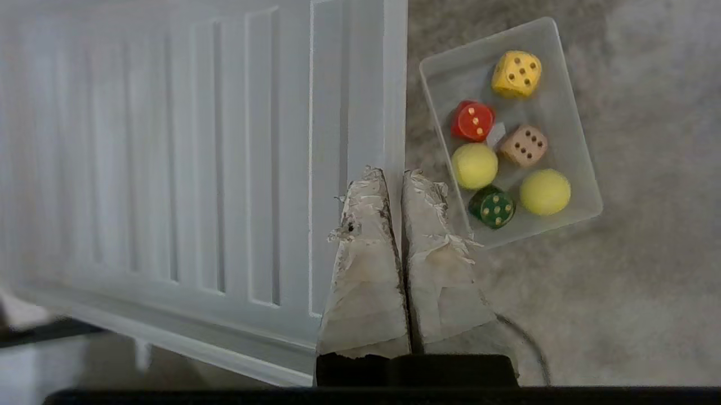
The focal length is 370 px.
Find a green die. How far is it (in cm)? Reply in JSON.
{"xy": [492, 206], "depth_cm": 51.2}
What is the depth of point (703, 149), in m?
0.545
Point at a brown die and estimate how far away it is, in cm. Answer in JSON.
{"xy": [524, 147], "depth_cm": 50.0}
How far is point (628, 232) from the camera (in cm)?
56.4
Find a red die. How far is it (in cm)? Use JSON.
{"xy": [474, 118], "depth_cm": 49.7}
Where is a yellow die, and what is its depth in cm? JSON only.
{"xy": [514, 83], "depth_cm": 48.9}
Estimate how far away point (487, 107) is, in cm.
49.5
